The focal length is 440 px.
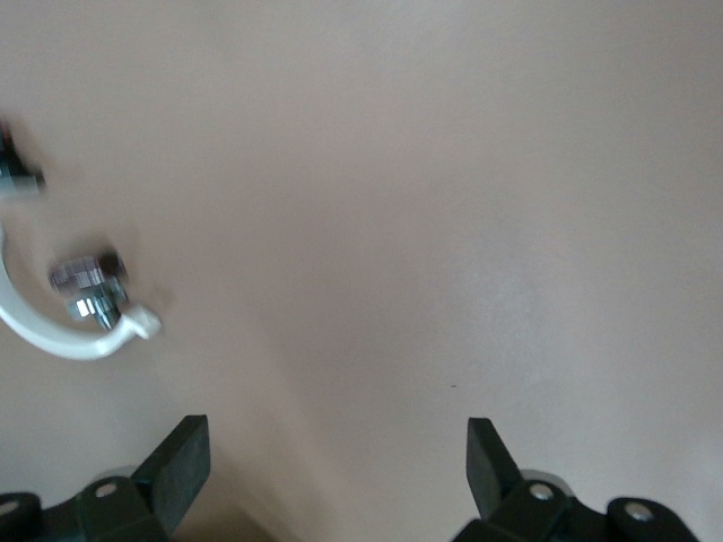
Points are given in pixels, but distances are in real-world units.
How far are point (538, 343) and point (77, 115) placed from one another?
0.46m

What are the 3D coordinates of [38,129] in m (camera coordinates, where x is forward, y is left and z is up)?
(0.379, 0.285, 0.128)

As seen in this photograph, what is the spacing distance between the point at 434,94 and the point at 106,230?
323 millimetres

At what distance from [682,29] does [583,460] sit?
15.62 inches

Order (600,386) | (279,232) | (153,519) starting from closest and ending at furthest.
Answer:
1. (153,519)
2. (279,232)
3. (600,386)

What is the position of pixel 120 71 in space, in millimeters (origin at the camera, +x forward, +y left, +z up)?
(351, 198, 165)

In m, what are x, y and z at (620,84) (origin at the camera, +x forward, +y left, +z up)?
(0.316, -0.186, 0.140)

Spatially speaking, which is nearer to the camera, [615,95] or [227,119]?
[615,95]

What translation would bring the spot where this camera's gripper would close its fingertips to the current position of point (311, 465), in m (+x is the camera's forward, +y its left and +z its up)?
(0.341, 0.052, -0.158)

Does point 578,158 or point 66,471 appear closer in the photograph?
point 578,158

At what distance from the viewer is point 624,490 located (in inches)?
18.44

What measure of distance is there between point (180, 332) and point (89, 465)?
26.1 cm

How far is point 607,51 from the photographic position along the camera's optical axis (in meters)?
0.31

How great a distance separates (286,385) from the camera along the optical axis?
0.46 m

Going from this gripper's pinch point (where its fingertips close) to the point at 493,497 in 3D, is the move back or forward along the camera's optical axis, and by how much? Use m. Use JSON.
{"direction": "back", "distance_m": 0.046}

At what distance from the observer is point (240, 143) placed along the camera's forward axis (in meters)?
0.36

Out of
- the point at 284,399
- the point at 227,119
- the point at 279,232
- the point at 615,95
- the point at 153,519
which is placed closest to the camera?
the point at 153,519

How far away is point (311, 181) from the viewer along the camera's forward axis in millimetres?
370

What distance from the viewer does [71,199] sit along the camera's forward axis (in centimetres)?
40.3

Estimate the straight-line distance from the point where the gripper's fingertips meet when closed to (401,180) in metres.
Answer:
0.25

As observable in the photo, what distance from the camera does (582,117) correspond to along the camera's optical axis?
0.33 meters

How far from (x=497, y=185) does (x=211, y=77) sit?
9.62 inches

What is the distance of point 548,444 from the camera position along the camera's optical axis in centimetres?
45.5

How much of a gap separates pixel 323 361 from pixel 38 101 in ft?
1.12

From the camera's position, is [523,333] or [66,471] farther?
[66,471]

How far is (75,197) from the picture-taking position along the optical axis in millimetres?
401

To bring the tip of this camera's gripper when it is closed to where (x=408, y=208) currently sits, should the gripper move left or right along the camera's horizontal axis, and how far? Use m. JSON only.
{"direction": "right", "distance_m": 0.047}
